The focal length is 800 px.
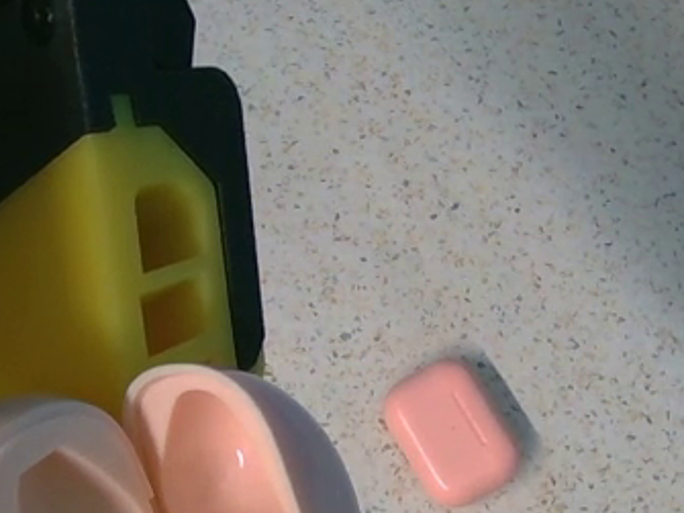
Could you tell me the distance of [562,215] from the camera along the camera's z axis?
389 millimetres

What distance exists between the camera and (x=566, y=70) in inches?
16.56

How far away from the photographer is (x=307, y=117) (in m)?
0.415

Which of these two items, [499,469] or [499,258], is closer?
[499,469]

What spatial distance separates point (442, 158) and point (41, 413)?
0.340 meters

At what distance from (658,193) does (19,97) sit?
0.357 metres

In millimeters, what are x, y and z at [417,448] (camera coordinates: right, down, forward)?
(32, 80, 329)

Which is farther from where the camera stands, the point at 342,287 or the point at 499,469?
the point at 342,287

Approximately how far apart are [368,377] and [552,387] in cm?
8.2

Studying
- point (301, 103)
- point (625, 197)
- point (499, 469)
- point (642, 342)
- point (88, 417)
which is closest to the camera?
point (88, 417)

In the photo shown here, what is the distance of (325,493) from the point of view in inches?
3.21

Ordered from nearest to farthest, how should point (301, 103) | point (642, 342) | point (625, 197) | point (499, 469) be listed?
point (499, 469) → point (642, 342) → point (625, 197) → point (301, 103)

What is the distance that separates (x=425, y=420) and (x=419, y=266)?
8.0 cm

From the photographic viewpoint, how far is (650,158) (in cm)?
39.9

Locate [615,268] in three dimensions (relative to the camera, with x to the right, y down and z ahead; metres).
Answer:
(0.128, 0.006, 0.377)

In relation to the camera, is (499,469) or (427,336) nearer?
(499,469)

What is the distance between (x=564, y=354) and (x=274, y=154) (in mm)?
171

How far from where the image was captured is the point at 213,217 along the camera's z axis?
0.101m

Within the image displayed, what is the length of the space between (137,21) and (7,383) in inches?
1.91

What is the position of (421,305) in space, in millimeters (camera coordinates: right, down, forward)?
(37, 23, 374)

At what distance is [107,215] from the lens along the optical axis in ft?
0.283

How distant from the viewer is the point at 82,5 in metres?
0.085

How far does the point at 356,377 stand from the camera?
361 mm
